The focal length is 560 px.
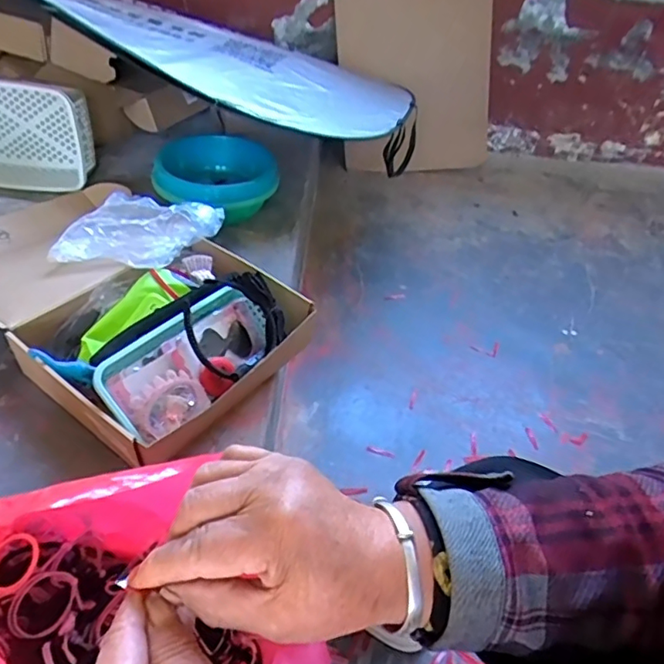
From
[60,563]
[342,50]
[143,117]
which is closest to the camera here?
[60,563]

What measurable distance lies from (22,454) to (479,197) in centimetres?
143.9

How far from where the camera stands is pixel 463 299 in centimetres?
131.1

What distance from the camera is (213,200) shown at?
42.17 inches

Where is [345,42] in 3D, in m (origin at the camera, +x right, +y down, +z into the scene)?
(0.045, -0.957, 1.842)

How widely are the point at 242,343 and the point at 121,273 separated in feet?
0.697

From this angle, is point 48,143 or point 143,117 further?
point 143,117

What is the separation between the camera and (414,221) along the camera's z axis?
1615mm

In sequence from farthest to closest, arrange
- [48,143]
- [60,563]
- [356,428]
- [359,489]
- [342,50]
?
1. [342,50]
2. [48,143]
3. [356,428]
4. [359,489]
5. [60,563]

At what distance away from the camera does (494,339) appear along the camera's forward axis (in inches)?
47.65

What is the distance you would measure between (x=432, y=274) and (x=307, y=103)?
510mm

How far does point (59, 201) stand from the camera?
1093 mm

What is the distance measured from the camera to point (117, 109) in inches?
52.60

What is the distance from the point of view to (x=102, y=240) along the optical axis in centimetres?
87.4

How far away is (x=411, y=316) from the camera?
49.06 inches

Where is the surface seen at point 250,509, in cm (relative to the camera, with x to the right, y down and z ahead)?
(-3.6, 7.8, 24.5)

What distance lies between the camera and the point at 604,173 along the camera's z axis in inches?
73.02

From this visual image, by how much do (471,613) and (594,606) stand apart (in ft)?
0.223

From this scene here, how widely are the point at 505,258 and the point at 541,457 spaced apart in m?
0.607

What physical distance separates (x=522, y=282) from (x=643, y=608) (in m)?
1.157

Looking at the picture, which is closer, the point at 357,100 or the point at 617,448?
the point at 617,448

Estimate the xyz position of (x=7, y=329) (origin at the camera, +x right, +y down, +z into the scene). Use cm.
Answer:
(-43.0, -0.4, 73.8)

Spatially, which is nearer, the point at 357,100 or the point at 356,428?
the point at 356,428
